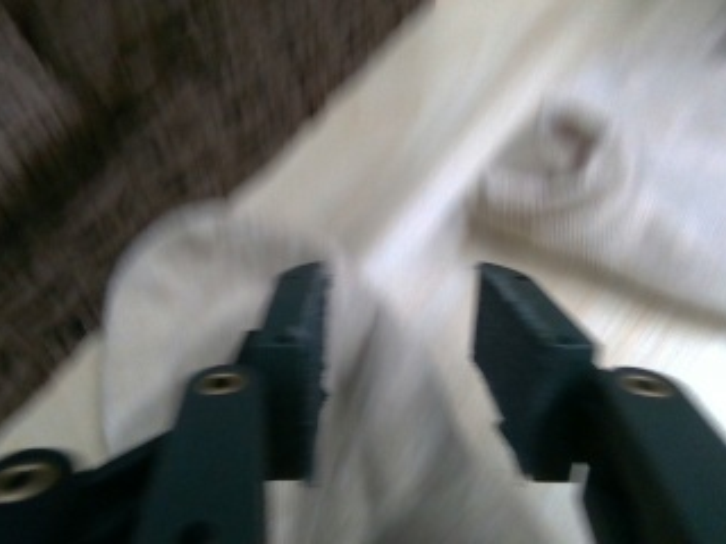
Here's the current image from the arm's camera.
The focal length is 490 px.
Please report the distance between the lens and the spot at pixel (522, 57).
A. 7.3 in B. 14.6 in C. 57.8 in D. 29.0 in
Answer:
A
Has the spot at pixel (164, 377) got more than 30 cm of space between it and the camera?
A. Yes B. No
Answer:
B
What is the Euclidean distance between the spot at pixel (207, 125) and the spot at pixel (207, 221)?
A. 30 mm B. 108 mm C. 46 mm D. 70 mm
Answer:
A
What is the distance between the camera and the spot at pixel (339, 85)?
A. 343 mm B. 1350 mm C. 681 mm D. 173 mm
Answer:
D
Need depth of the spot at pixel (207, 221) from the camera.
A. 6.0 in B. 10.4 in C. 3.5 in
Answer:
A
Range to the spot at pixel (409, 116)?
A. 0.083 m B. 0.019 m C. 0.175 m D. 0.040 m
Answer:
C
